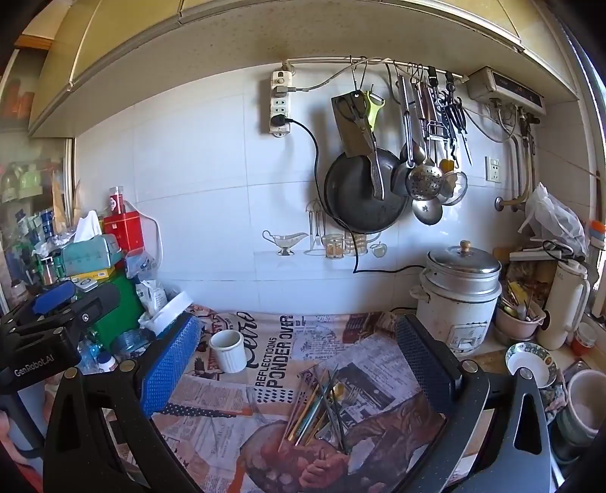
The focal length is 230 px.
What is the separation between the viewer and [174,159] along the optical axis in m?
0.64

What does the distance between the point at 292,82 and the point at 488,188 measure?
2.393ft

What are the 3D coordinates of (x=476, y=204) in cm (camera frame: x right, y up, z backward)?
(61.0, 15.5, -60.7)

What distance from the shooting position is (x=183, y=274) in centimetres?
75.0

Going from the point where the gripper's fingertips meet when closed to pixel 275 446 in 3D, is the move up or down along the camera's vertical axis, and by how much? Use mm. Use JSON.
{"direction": "down", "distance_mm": 346}

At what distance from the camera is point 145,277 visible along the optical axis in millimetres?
594

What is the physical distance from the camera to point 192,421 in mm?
378

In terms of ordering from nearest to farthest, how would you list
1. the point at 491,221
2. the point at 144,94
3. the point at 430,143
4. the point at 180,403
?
the point at 180,403, the point at 430,143, the point at 144,94, the point at 491,221

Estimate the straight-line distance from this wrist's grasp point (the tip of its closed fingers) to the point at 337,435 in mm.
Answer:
409

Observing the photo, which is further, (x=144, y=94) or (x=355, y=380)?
(x=144, y=94)

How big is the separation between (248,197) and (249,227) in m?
0.09

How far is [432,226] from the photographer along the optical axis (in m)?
0.64

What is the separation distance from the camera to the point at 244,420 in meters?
0.40

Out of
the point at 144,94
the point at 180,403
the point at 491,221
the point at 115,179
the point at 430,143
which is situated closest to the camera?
the point at 180,403

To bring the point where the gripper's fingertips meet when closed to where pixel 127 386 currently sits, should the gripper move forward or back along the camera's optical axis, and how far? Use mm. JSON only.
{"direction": "back", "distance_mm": 75}

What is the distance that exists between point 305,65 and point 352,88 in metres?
0.15

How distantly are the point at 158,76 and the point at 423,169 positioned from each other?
80.4 centimetres

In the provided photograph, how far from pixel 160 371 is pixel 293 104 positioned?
68.8 centimetres

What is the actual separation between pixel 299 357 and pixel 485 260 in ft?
1.88

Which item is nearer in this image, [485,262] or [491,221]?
[485,262]

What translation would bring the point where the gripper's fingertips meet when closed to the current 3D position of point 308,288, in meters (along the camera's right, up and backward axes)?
(0.038, -0.082, -0.599)

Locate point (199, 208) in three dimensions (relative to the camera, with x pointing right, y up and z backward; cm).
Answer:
(-30.3, 13.3, -68.2)

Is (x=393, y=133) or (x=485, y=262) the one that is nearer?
(x=485, y=262)

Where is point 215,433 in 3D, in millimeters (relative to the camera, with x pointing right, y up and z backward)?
(-170, -383, -357)

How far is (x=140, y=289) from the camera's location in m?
0.58

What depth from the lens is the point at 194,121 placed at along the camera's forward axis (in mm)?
606

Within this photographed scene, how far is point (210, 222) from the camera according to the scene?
693 millimetres
